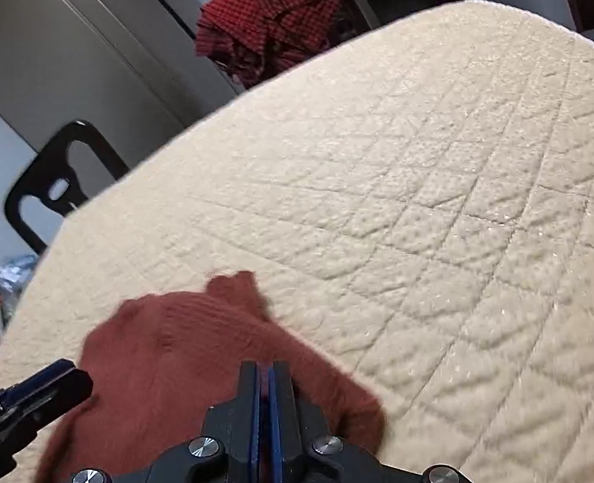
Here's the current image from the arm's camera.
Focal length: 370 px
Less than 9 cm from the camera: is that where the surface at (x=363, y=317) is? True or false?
false

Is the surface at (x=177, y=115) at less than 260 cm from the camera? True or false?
true

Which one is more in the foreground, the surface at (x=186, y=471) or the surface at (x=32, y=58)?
surface at (x=186, y=471)

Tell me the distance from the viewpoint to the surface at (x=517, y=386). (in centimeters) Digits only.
10.1

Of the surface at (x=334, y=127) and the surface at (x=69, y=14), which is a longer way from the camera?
surface at (x=69, y=14)

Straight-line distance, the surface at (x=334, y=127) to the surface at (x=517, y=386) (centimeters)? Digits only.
24.4

